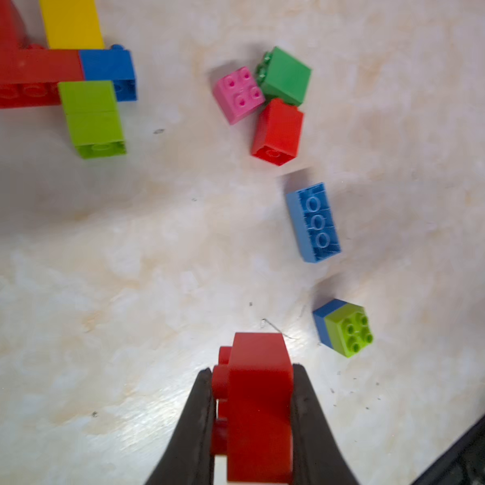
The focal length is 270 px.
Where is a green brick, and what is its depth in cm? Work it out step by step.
Location: (281, 73)
Opposite edges: (259, 64), (305, 93)
Size in the image = √((305 - 259)² + (93 - 64)²) = 54 px
Real size ≈ 4.6 cm
Distance = focal length × real size / size in the image = 270 × 4.6 / 54 = 23.0 cm
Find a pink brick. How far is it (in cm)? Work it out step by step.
Location: (239, 95)
Opposite edges: (219, 106), (256, 84)
Size in the image = √((256 - 219)² + (106 - 84)²) = 43 px
Real size ≈ 3.6 cm
Distance = focal length × real size / size in the image = 270 × 3.6 / 43 = 22.6 cm
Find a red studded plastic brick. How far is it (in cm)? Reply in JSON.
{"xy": [279, 128], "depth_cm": 22.7}
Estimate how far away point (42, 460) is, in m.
0.186
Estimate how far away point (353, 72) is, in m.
0.298
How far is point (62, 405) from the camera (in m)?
0.192
